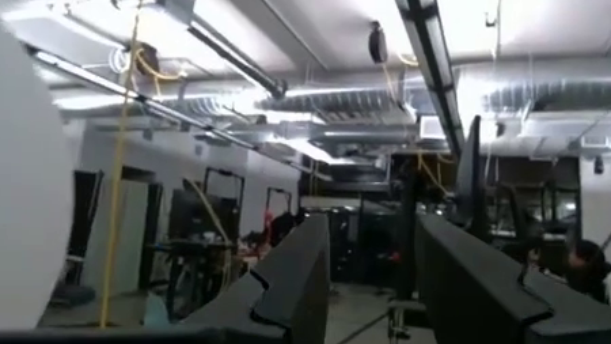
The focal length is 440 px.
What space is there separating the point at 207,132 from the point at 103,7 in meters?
2.21

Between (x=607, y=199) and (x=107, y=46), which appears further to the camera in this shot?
(x=607, y=199)

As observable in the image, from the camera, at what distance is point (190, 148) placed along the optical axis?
5.71m

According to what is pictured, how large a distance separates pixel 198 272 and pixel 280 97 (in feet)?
6.90

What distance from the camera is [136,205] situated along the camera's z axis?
577.5 cm

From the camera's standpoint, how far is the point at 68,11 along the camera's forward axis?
142.17 inches

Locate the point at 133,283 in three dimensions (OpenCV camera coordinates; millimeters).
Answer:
(-2134, 1381, 5657)

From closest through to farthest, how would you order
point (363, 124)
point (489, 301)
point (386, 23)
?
point (489, 301) < point (386, 23) < point (363, 124)

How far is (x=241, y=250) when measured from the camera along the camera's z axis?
5213mm

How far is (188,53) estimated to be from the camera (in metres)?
4.56

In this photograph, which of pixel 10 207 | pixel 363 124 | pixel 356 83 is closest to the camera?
pixel 10 207

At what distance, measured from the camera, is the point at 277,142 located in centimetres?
547.6

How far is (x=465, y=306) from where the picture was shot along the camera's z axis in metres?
0.08

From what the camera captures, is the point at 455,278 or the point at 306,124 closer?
the point at 455,278

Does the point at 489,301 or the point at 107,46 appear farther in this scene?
the point at 107,46

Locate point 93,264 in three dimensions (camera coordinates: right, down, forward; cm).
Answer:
(-260.4, 112.8, 558.5)

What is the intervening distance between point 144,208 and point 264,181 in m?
1.60

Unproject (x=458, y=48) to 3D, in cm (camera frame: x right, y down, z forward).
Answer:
(145.5, -117.7, 405.6)

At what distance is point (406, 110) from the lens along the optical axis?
495.4 cm

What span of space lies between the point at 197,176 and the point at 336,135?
182.7cm

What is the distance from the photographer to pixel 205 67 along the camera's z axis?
4926 millimetres

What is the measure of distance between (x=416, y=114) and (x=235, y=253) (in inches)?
100.80

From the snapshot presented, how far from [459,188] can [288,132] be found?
4.21 meters
